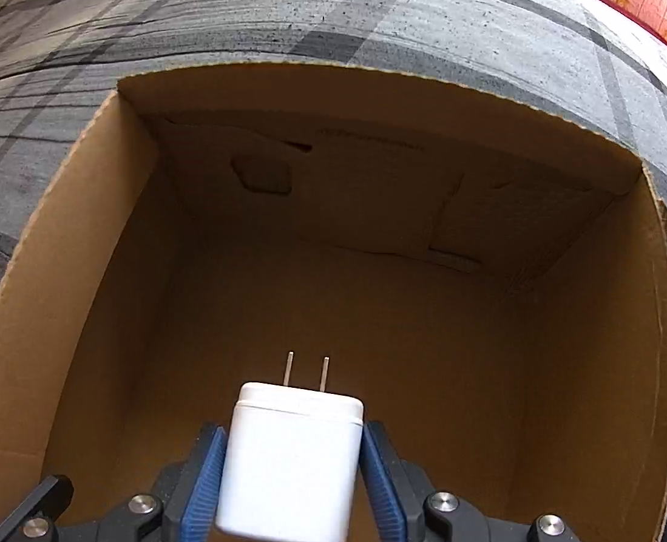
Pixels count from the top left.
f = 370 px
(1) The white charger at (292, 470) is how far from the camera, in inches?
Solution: 4 inches
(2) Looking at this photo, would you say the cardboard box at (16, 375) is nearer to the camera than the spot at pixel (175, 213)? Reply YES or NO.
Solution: YES
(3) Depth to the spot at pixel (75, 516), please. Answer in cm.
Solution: 12 centimeters
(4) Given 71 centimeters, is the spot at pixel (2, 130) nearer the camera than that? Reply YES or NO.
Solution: YES
